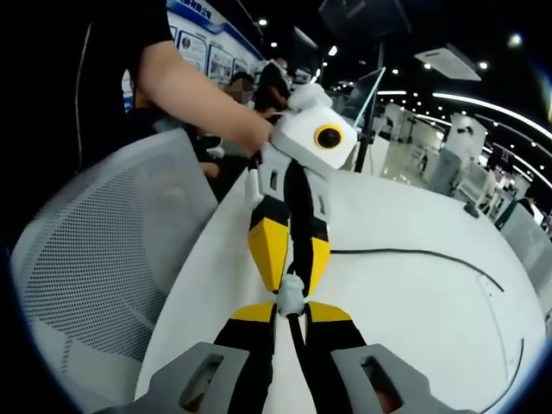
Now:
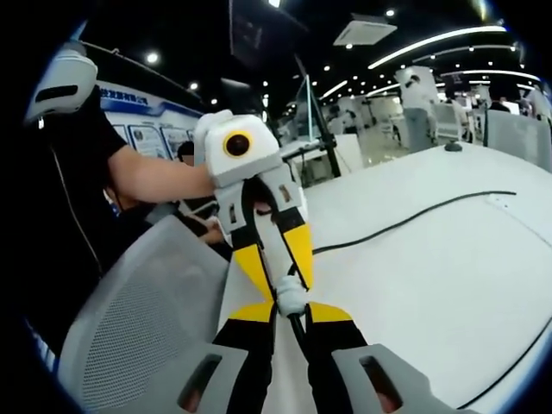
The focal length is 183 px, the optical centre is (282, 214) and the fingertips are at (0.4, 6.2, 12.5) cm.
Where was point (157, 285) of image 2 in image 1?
[134, 196]
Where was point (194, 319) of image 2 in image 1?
[159, 241]
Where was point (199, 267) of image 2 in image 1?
[184, 192]
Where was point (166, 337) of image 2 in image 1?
[125, 252]
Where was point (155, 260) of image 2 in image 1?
[143, 170]
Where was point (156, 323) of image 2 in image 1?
[119, 236]
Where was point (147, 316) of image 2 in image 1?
[113, 226]
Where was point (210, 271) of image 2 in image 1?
[194, 202]
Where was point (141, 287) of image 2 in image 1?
[116, 194]
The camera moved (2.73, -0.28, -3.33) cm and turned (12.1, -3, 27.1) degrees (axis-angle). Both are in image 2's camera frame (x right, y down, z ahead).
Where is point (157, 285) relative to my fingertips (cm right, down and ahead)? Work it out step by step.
Same point in image 1: (134, 196)
Lens distortion: too large to triangulate
Depth by eye ≈ 22.1 cm
Right of the camera ≈ -19.7 cm
Down from the camera ≈ 11.1 cm
Offset = (right, down, depth) − fingertips = (-19.7, 11.1, 22.1) − (0.4, 6.2, 12.5) = (-20.1, 4.9, 9.6) cm
If I closed now, would that point be between the fingertips? no
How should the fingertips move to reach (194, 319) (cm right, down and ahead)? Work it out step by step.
Same point in image 1: (159, 241)
Lens distortion: too large to triangulate
Depth by eye ≈ 22.5 cm
Right of the camera ≈ -13.7 cm
Down from the camera ≈ 16.4 cm
Offset = (right, down, depth) − fingertips = (-13.7, 16.4, 22.5) − (0.4, 6.2, 12.5) = (-14.1, 10.2, 10.0) cm
If I closed now, would that point be between the fingertips? no
